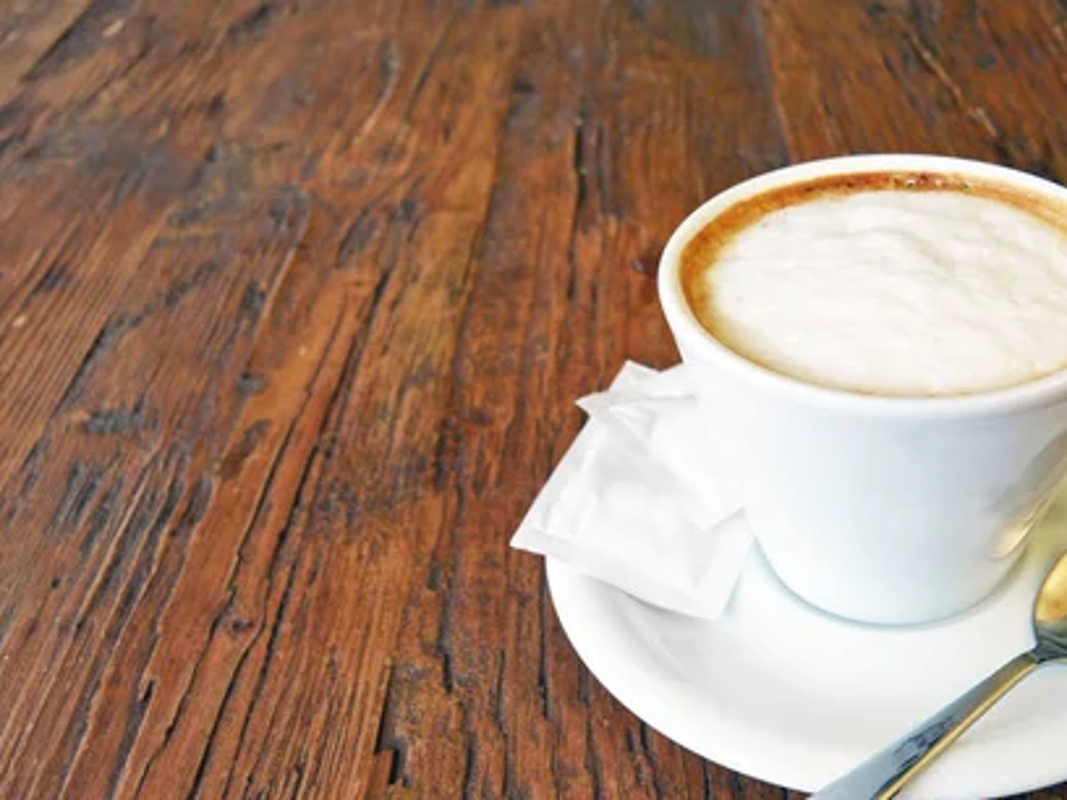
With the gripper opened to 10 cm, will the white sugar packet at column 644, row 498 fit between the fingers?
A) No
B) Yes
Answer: B
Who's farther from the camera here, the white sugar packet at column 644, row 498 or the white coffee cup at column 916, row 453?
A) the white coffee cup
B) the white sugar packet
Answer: B
